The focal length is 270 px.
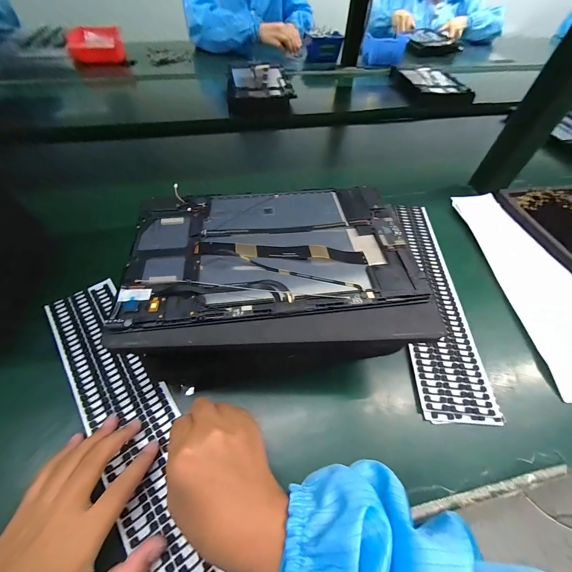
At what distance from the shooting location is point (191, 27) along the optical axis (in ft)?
2.88

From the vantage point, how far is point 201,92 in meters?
1.17

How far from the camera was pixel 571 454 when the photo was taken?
233mm

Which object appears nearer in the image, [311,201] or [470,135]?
[311,201]

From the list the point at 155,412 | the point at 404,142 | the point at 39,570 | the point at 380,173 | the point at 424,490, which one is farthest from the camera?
the point at 380,173

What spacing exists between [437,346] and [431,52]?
125.8cm

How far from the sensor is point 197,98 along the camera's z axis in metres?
1.19

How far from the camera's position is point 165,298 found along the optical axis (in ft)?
0.65

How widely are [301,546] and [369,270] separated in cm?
18.6

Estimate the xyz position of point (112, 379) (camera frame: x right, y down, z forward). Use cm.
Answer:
(-16.8, 9.0, 25.9)

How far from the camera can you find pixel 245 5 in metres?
0.94

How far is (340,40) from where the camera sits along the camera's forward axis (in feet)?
2.80

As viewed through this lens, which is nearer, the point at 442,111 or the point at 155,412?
the point at 155,412

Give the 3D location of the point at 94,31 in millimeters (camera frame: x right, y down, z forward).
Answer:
(-597, -796, 836)

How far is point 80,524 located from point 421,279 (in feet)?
0.96

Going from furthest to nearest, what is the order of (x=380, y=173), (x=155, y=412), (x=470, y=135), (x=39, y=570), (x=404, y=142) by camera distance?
(x=380, y=173), (x=404, y=142), (x=470, y=135), (x=155, y=412), (x=39, y=570)

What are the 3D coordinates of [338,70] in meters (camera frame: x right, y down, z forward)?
(0.172, -0.700, 0.867)

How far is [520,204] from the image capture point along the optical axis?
413 millimetres

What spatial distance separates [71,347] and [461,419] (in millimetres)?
387

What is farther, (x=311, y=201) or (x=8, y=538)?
(x=311, y=201)

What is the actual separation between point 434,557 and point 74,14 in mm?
1730

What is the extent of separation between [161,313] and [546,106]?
52.1cm

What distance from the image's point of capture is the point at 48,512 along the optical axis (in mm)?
172
